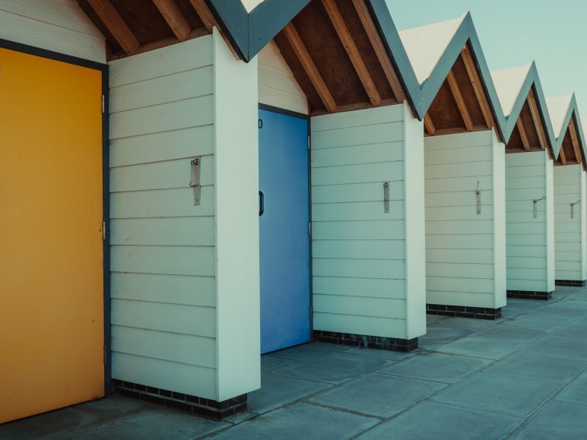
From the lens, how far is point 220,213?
346 centimetres

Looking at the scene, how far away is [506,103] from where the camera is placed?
803 centimetres

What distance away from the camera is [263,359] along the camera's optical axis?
5115mm

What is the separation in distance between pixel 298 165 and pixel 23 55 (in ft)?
9.29

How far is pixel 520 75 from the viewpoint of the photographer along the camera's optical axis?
858cm

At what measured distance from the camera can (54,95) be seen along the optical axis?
3689 millimetres

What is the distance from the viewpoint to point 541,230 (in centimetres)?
919

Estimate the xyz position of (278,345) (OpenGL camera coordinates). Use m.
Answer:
(-0.14, -1.20, -5.41)

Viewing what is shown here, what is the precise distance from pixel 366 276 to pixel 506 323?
254cm

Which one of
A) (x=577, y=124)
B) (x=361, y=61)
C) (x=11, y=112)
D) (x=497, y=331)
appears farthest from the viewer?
(x=577, y=124)

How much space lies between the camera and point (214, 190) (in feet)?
11.3

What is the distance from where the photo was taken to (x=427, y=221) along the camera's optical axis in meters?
7.86

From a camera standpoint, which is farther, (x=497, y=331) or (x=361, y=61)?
(x=497, y=331)

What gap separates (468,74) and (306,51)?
2515 mm

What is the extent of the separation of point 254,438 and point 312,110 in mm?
3733

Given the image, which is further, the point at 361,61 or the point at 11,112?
the point at 361,61

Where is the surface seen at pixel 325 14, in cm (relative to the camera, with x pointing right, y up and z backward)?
(28, 182, -509)

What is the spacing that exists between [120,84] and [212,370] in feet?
6.83

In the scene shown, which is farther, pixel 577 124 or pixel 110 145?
pixel 577 124

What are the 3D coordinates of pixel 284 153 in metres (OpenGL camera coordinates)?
(-0.09, 0.65, -5.53)

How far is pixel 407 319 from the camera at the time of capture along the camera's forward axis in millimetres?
5373

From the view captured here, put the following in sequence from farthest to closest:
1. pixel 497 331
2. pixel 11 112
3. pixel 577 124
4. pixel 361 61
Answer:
1. pixel 577 124
2. pixel 497 331
3. pixel 361 61
4. pixel 11 112

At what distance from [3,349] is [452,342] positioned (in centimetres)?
426
